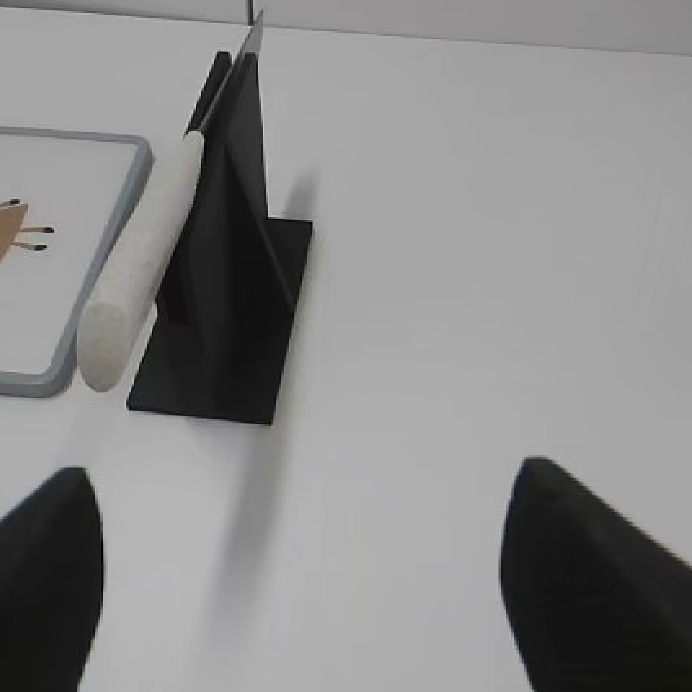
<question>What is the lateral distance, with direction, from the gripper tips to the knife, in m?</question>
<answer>Left 0.062 m.</answer>
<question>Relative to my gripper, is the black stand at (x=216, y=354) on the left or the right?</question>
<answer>Left.</answer>
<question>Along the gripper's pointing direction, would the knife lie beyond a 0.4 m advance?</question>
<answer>No.</answer>
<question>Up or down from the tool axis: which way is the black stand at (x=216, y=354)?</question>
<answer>Down.</answer>
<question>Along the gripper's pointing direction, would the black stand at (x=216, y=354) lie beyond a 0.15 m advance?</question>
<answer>Yes.</answer>
